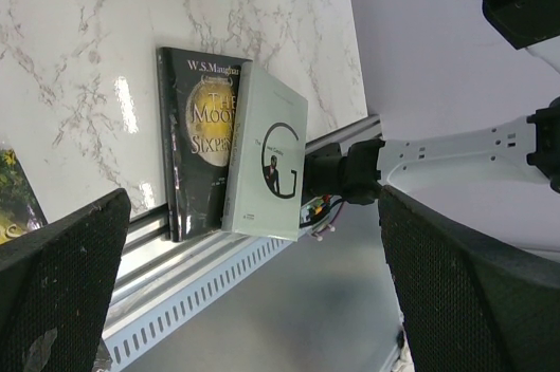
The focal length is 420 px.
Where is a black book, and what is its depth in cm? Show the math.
Pixel: (197, 81)
Edges: (173, 239), (203, 53)
Size in the image = sqrt((203 - 173)**2 + (239 - 53)**2) = 188 px
Actual size ~ 21.9 cm
Depth = focal length * actual size / size in the image = 420 * 21.9 / 188 = 48.9 cm
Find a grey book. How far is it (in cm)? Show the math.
Pixel: (263, 203)
Edges: (259, 235), (278, 80)
Size in the image = sqrt((278 - 259)**2 + (235 - 80)**2) = 156 px
Actual size ~ 21.2 cm
Depth = focal length * actual size / size in the image = 420 * 21.2 / 156 = 57.1 cm
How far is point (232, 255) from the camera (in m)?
0.54
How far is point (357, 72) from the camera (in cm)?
84.9
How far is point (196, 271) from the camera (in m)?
0.49
